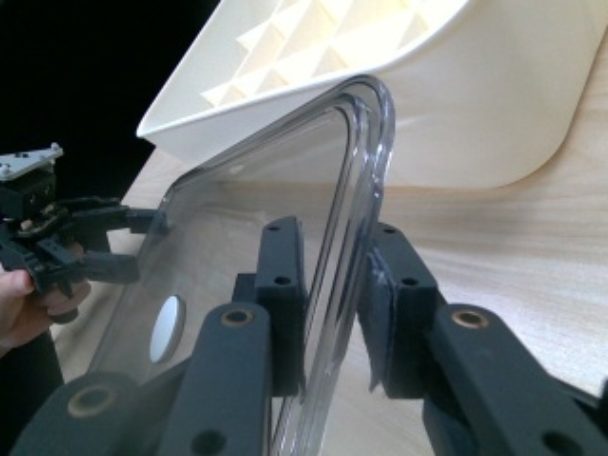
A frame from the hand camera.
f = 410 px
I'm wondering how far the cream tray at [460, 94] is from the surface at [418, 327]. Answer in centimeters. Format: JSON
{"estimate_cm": 7.8}
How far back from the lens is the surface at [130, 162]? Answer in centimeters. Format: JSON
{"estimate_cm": 122.8}
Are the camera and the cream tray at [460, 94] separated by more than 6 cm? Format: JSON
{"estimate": true}
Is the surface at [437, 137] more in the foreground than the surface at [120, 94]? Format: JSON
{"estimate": true}
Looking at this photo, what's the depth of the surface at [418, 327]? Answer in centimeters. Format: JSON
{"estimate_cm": 7.5}
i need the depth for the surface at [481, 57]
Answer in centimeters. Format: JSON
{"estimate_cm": 11.4}
